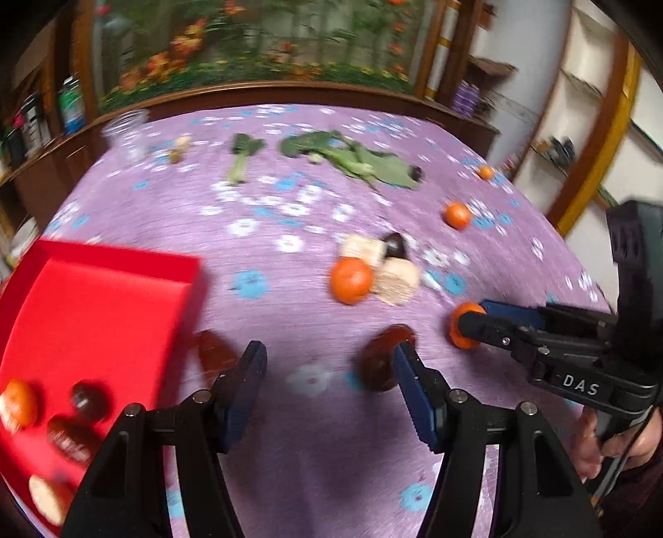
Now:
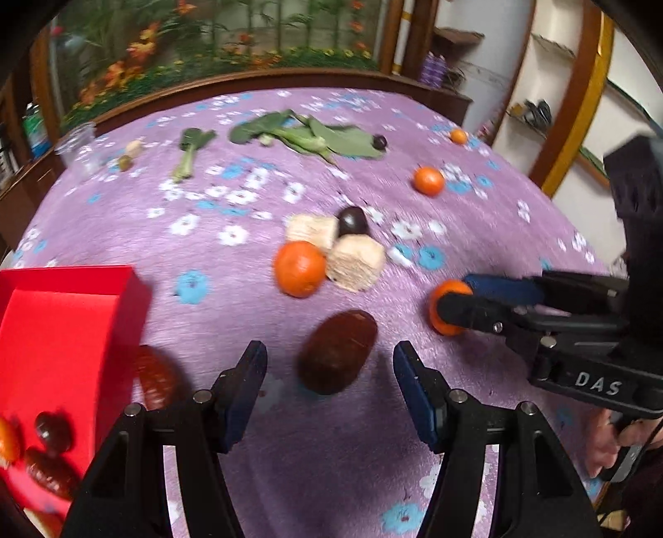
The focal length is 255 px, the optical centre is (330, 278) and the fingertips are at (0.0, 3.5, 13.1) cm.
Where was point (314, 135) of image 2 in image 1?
[360, 161]
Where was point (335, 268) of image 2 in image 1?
[379, 284]
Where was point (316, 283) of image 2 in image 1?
[363, 294]
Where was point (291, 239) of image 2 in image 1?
[346, 255]
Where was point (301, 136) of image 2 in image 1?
[348, 159]
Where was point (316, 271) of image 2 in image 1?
[365, 284]
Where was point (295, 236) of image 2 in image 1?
[349, 253]
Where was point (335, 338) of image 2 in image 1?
[383, 341]
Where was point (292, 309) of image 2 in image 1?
[341, 314]
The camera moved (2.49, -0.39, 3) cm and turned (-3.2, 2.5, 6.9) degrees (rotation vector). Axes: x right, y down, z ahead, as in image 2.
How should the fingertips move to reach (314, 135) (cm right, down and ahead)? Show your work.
Same point in image 1: (360, 161)
Lens distortion: too large to triangulate
Estimated depth ≈ 28.7 cm
Right of the camera ≈ -2.1 cm
Down from the camera ≈ -18.2 cm
Offset = (right, down, depth) - fingertips = (-2.1, -18.2, 28.7) - (0.0, 3.5, 13.1) = (-2.1, -21.7, 15.6) cm
Between the fingers? no
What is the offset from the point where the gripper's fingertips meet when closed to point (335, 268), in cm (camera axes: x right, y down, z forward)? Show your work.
Same point in image 1: (379, 284)
Lens distortion: small
Without the rotation = (379, 284) rotated by (3.2, -2.5, -6.9) degrees = (367, 265)
Shift in x = 367 - 335 = 32 px
Pixels from centre = 367 - 330 = 37 px
Depth = (focal length × move right - pixels from centre × move ahead) / shift = (255 × 2.49 - 37 × 3) / 32 = (634.95 - 111) / 32 = 523.95 / 32 = 16.4 cm
Right of the camera = (x - centre x) × depth / focal length = (335 - 330) × 16.4 / 255 = 0.3 cm
Down from the camera = (y - centre y) × depth / focal length = (268 - 278) × 16.4 / 255 = -0.6 cm
Offset = (right, down, depth) - fingertips = (0.3, -0.6, 16.4) - (0.0, 3.5, 13.1) = (0.3, -4.1, 3.3) cm
Between the fingers? no
